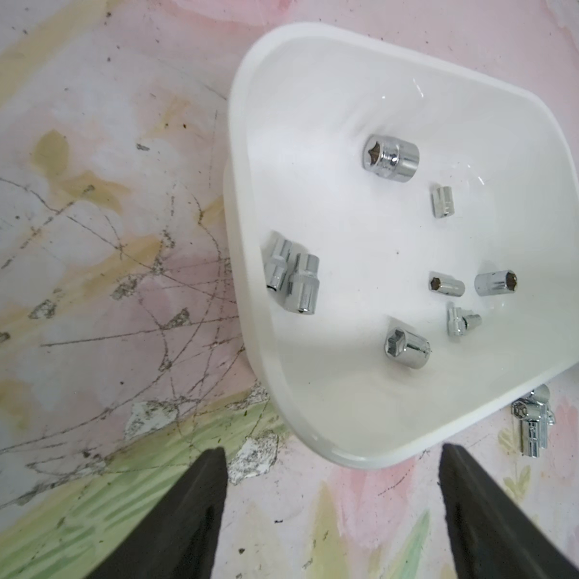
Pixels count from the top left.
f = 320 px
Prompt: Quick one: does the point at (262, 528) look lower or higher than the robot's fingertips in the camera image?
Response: lower

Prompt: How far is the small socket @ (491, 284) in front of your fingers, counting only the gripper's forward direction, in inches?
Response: 6 inches

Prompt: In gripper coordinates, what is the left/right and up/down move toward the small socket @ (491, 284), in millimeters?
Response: right by 124 millimeters; down by 27 millimeters

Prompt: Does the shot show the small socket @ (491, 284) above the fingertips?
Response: yes

